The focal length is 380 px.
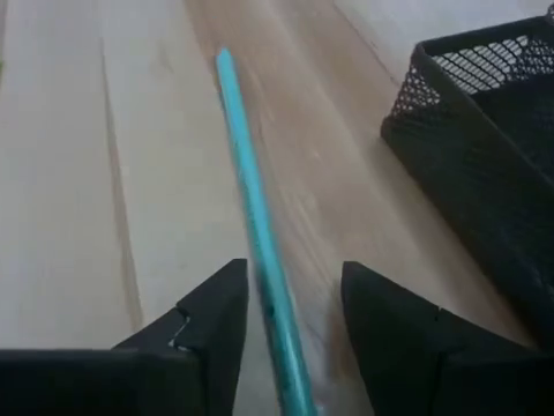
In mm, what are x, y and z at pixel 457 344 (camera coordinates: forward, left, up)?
(62, -29, -22)

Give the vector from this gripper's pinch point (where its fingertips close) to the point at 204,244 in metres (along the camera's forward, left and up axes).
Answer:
(0.009, 0.029, 0.007)

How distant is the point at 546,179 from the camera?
9.5 centimetres

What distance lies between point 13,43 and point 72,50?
0.03m

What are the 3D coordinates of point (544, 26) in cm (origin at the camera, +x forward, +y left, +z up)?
(12.9, -8.9, 6.1)

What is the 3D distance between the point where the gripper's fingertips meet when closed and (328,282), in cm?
1.2

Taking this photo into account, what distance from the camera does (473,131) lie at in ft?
0.36

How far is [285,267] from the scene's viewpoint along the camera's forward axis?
0.12 m

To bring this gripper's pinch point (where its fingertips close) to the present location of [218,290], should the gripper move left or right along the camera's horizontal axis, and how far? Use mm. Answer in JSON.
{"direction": "left", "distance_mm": 18}

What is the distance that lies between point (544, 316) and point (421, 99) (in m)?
0.07

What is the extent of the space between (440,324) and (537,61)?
0.377ft

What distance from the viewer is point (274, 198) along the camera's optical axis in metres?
0.13

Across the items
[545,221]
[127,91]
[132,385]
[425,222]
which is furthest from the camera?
[127,91]

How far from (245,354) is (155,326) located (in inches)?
1.69

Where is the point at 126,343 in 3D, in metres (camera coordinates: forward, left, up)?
(0.059, 0.024, -0.022)

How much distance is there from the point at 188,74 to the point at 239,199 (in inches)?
2.73

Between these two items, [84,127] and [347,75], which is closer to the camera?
[84,127]

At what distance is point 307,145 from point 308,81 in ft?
0.12

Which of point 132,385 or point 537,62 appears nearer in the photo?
point 132,385

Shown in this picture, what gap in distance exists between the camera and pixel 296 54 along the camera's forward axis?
0.571 feet

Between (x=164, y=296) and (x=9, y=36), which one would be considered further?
(x=9, y=36)

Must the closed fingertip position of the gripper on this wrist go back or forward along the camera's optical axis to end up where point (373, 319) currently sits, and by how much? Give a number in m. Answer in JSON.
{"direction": "back", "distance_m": 0.026}

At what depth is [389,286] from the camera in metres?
0.09

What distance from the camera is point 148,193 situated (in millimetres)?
127

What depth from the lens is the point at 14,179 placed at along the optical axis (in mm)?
127

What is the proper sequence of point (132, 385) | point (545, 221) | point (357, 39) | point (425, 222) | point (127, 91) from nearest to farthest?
point (132, 385) < point (545, 221) < point (425, 222) < point (127, 91) < point (357, 39)

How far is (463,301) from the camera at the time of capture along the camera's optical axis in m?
0.12
